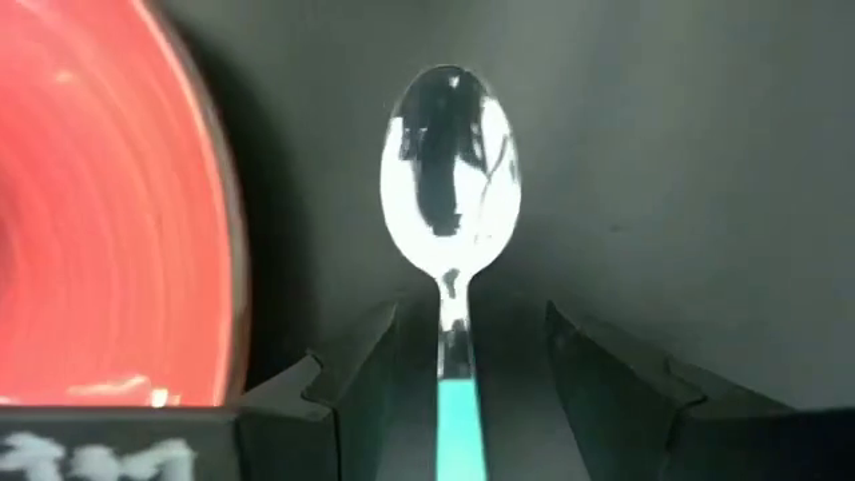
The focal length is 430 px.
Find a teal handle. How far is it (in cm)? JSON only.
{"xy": [458, 445], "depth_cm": 11.4}
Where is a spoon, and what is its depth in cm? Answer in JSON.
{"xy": [449, 174], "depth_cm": 11.2}
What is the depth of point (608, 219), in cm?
11.9
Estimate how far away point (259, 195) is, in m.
0.13
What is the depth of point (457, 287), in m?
0.12
